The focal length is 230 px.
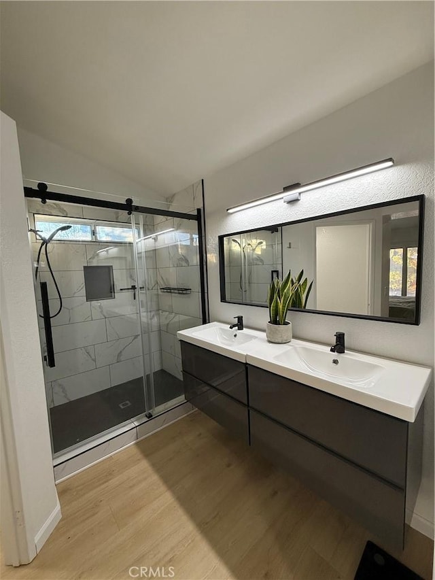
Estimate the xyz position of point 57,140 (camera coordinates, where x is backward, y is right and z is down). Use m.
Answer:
(-2.15, -1.47, -1.38)

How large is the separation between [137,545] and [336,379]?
1370 millimetres

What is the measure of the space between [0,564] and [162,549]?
827mm

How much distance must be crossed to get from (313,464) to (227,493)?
68cm

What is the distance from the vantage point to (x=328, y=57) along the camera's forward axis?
1.13 meters

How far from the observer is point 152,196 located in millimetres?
2881

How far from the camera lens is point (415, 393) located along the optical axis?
959 mm

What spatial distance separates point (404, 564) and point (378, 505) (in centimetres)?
47

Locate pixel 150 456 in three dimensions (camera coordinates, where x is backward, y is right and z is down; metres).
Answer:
(-1.85, -0.53, 1.32)

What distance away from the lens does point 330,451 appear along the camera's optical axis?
113 centimetres

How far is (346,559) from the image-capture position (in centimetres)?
115

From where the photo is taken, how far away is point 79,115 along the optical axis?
5.77 ft

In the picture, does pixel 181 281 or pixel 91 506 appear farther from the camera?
pixel 181 281

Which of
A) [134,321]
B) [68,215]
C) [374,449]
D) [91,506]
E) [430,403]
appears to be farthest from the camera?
[134,321]

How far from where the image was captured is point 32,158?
2.10m

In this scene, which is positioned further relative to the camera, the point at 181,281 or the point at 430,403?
the point at 181,281

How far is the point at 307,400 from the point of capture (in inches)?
46.6

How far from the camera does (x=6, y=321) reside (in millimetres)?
1115

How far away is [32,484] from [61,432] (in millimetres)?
874

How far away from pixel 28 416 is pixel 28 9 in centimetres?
198

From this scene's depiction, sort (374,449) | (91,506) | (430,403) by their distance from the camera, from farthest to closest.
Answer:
(91,506), (430,403), (374,449)

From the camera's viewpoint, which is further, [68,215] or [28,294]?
[68,215]

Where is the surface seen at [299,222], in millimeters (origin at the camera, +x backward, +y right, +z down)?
(-1661, 583, -484)
